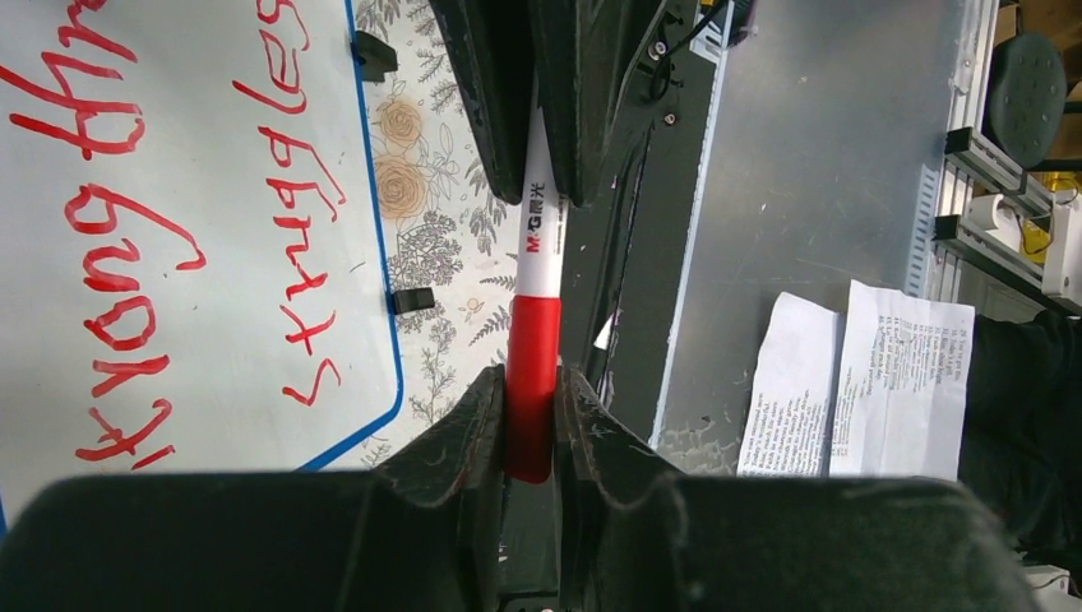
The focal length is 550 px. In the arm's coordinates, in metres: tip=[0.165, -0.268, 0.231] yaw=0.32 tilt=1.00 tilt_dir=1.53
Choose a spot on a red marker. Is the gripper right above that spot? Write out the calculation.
Red marker: at (535, 306)
Going straight down, the gripper lands at: (386, 354)
Offset right in the picture ~ -0.014 m, ignoring height (the point only appears right of the landing spot because of the viewpoint)
Offset up in the picture ~ 0.019 m
Picture right, in the arm's axes = (cos(yaw), sin(yaw)) = (cos(0.32), sin(0.32)) = (0.949, 0.315)
Picture up, in the arm's axes = (-sin(yaw), cos(yaw)) = (-0.315, 0.949)
Move = offset right * picture right + offset up * picture up = -0.014 * (0.949, 0.315) + 0.019 * (-0.315, 0.949) = (-0.019, 0.014) m
Target = tip + move = (0.165, -0.268) + (-0.019, 0.014) = (0.146, -0.254) m
Distance to move = sqrt((-0.019)**2 + 0.014**2) = 0.024 m
Lined up (within 0.02 m)? 0.024 >= 0.02, so no
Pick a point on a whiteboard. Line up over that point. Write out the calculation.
Whiteboard: at (200, 343)
Going straight down, the gripper lands at: (386, 354)
Offset right in the picture ~ -0.083 m
Offset up in the picture ~ 0.009 m
Picture right, in the arm's axes = (cos(yaw), sin(yaw)) = (cos(0.32), sin(0.32)) = (0.949, 0.315)
Picture up, in the arm's axes = (-sin(yaw), cos(yaw)) = (-0.315, 0.949)
Move = offset right * picture right + offset up * picture up = -0.083 * (0.949, 0.315) + 0.009 * (-0.315, 0.949) = (-0.082, -0.018) m
Target = tip + move = (0.165, -0.268) + (-0.082, -0.018) = (0.083, -0.286) m
Distance to move = sqrt((-0.082)**2 + (-0.018)**2) = 0.084 m
Already lined up (within 0.02 m)? 0.084 >= 0.02, so no
